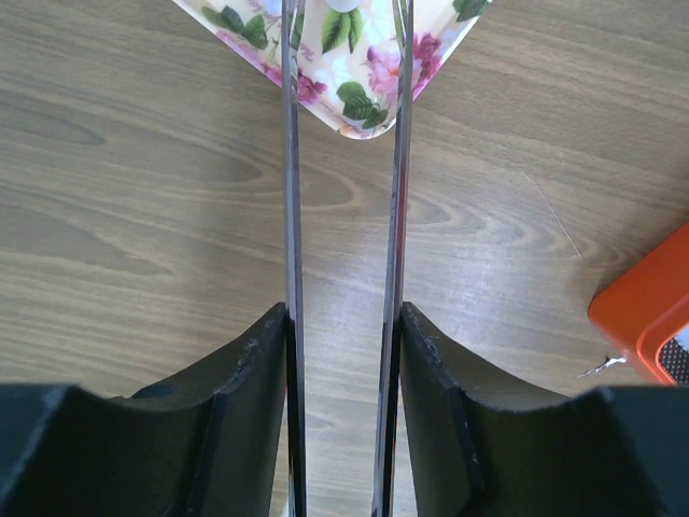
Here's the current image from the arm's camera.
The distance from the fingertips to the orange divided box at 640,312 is 7.8 inches.
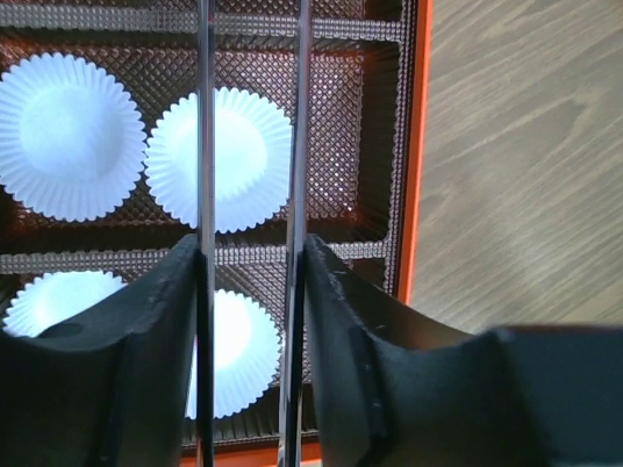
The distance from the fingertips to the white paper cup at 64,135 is 4.2 inches.
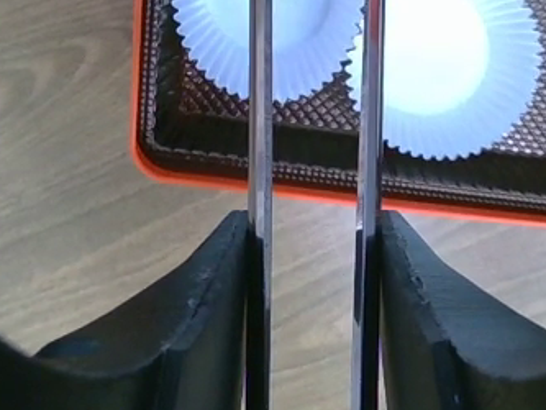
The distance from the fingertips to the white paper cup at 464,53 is 4.4 inches.
